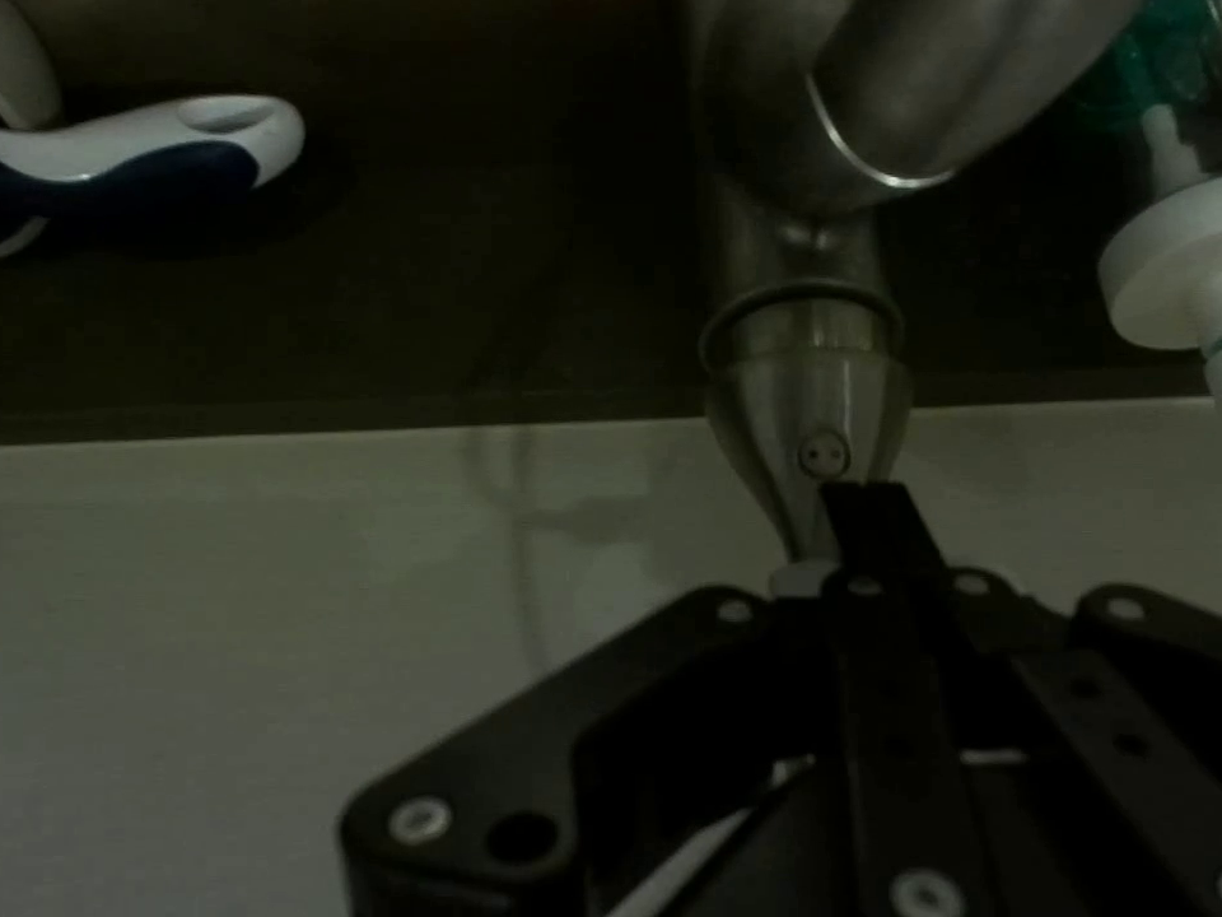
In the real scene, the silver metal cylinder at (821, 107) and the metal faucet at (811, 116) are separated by 0.5 cm, point to point.
